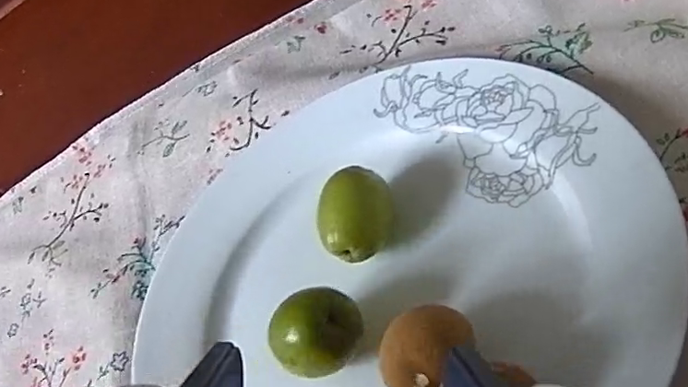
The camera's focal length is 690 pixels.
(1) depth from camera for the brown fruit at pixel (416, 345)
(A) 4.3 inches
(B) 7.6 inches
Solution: (B) 7.6 inches
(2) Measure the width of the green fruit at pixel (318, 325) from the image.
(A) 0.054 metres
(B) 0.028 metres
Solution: (B) 0.028 metres
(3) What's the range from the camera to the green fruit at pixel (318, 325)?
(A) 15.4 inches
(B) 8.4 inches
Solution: (B) 8.4 inches
